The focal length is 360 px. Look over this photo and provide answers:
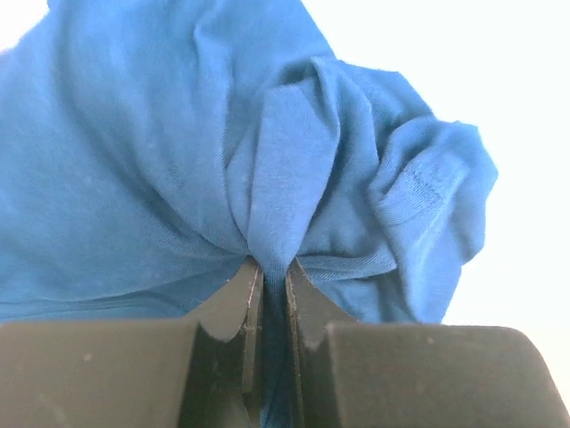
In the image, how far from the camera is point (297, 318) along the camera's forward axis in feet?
0.262

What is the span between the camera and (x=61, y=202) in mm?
134

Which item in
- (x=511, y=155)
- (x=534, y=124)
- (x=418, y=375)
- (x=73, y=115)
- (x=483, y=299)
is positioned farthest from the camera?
(x=483, y=299)

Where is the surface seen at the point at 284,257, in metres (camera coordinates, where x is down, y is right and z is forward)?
(0.015, 0.000, 0.122)

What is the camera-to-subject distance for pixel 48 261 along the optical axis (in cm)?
13.7

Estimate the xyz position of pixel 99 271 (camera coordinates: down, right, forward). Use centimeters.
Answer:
(2.3, -7.6, 14.3)

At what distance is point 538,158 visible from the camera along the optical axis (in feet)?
0.643

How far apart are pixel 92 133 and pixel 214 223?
0.196 ft

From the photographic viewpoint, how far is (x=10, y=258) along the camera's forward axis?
136mm

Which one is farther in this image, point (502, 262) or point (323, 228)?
point (502, 262)

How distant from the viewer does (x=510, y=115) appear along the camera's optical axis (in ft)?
0.600

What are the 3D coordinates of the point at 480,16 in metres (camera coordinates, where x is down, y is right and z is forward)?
(-0.089, 0.089, 0.162)

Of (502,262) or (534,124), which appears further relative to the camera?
(502,262)

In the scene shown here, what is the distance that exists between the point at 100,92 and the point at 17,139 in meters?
0.036

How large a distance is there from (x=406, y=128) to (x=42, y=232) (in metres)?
0.152

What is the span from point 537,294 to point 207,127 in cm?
25.2

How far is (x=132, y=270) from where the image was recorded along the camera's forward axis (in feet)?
0.470

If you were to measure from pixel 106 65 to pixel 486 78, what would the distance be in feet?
0.573

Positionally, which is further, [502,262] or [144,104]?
[502,262]

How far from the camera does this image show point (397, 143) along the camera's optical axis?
5.85 inches

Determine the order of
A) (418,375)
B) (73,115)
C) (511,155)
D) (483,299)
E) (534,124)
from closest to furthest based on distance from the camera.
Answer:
(418,375), (73,115), (534,124), (511,155), (483,299)

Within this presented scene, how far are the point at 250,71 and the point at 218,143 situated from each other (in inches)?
1.79

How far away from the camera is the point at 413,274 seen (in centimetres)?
14.8
